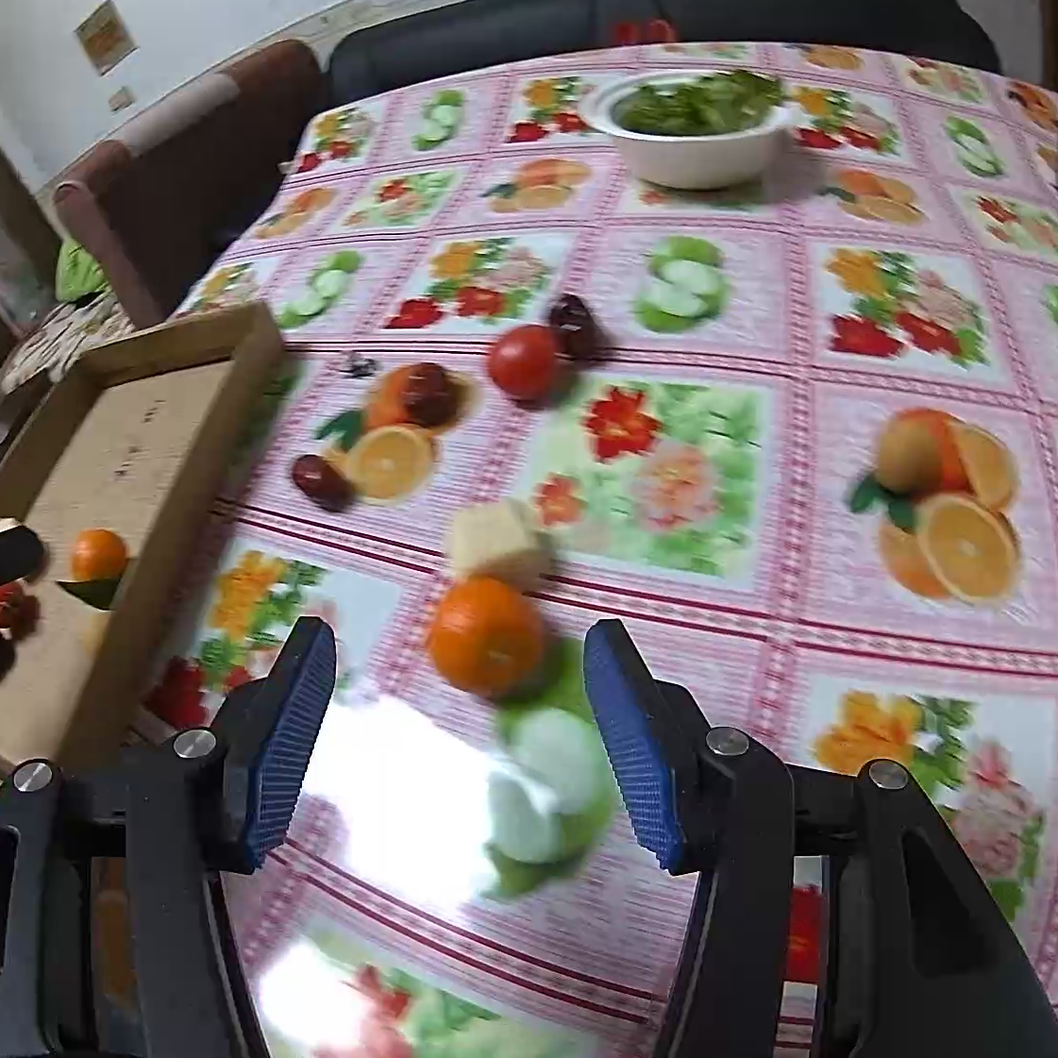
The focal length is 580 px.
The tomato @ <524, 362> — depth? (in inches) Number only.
9.6
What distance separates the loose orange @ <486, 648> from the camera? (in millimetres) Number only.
161
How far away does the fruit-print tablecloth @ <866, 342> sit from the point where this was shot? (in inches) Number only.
8.4
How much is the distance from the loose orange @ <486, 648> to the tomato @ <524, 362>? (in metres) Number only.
0.130
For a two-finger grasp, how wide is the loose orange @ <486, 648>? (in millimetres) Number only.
37
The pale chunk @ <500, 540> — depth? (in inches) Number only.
7.3
